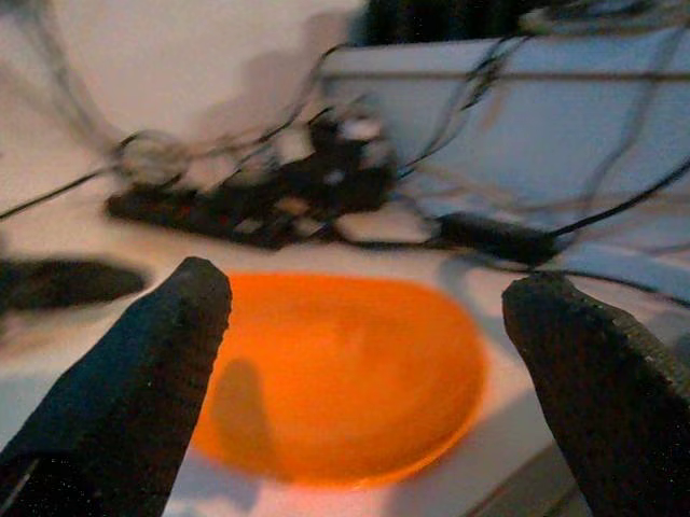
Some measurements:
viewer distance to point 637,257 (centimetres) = 42
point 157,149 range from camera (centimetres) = 66
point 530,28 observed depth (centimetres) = 44
